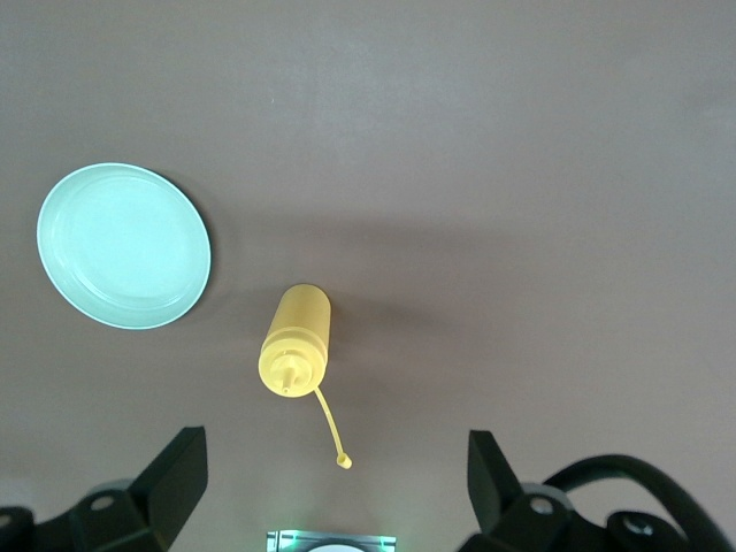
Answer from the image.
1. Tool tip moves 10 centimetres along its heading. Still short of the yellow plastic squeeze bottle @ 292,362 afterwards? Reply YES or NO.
YES
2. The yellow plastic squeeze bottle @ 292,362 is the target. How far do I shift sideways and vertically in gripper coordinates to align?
Go 5.8 centimetres to the left and 4.4 centimetres down.
